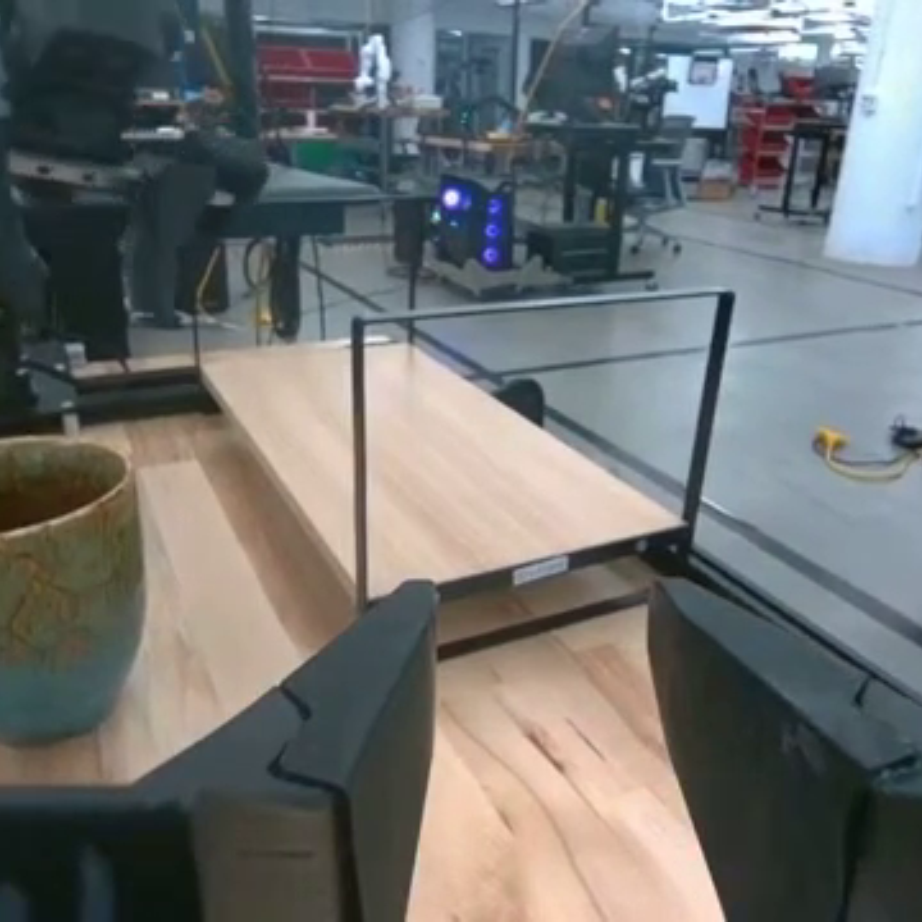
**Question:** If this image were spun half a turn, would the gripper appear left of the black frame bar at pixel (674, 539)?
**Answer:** No.

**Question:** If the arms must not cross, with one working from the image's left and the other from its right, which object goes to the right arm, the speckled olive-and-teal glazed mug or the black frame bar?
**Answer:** The black frame bar.

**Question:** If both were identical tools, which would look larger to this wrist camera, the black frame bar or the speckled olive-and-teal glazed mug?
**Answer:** The speckled olive-and-teal glazed mug.

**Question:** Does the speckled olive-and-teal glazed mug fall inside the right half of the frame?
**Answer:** No.

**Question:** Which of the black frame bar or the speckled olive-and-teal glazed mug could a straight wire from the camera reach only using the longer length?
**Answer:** The black frame bar.

